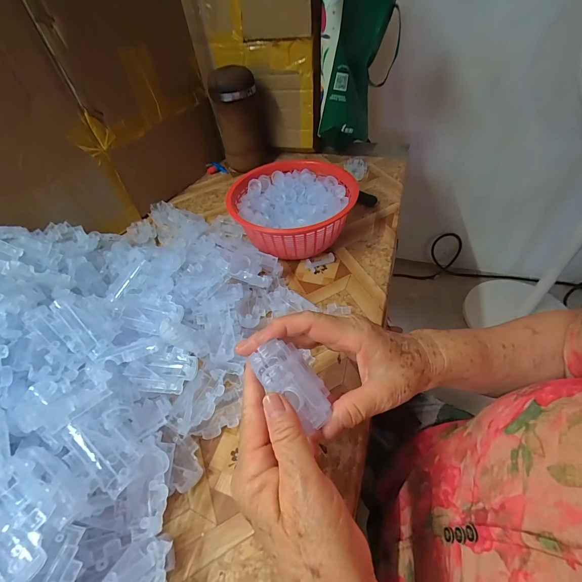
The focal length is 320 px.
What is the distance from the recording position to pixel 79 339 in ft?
1.011

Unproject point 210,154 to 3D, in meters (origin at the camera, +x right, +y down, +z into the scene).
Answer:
(-0.186, -0.316, 0.737)

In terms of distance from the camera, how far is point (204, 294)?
1.295ft

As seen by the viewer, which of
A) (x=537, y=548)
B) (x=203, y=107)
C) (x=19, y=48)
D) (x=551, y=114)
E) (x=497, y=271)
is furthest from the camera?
(x=497, y=271)

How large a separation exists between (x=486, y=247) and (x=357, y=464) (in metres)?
1.452

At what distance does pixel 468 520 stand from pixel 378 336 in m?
0.157

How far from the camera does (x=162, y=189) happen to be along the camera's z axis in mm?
629

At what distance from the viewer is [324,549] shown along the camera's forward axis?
0.531 ft

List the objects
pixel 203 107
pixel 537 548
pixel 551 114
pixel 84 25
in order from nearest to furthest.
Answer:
1. pixel 537 548
2. pixel 84 25
3. pixel 203 107
4. pixel 551 114

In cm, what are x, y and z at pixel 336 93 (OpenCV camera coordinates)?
(9.0, -39.4, 63.3)

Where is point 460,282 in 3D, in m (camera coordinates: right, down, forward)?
(0.769, -0.038, 1.445)

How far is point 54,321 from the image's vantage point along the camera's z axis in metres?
0.308

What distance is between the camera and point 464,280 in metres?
1.455

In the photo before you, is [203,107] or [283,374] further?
[203,107]

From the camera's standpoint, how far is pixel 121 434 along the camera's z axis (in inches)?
10.43

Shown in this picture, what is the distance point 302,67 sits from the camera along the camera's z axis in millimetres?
654

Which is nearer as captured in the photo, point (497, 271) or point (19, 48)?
point (19, 48)

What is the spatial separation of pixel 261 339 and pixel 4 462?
206 millimetres

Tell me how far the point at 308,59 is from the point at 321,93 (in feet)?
0.215

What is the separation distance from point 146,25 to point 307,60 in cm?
30.3

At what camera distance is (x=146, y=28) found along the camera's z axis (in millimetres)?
558

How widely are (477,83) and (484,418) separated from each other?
90.3 centimetres
